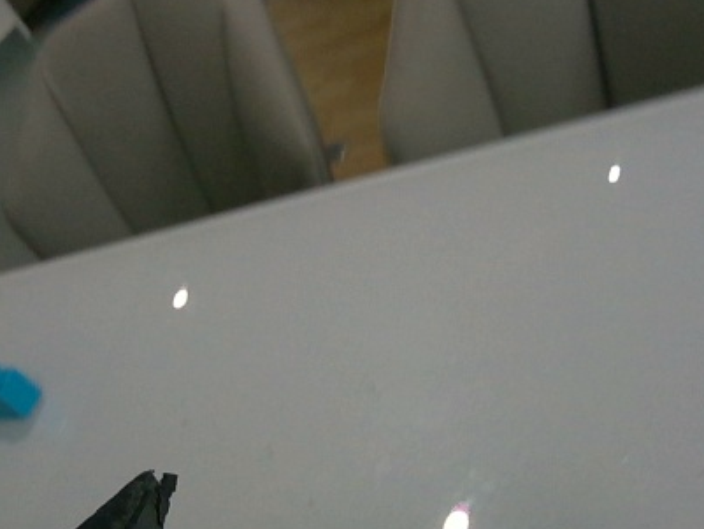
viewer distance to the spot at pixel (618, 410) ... 42.0 cm
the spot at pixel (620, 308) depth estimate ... 47.5 cm
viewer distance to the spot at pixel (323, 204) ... 69.1 cm
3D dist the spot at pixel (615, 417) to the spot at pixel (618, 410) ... 0.6 cm
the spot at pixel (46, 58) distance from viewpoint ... 91.3 cm
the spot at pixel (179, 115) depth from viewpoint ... 88.3 cm
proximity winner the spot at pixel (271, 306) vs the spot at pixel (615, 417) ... the spot at pixel (615, 417)
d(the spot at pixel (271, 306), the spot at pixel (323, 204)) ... 12.9 cm
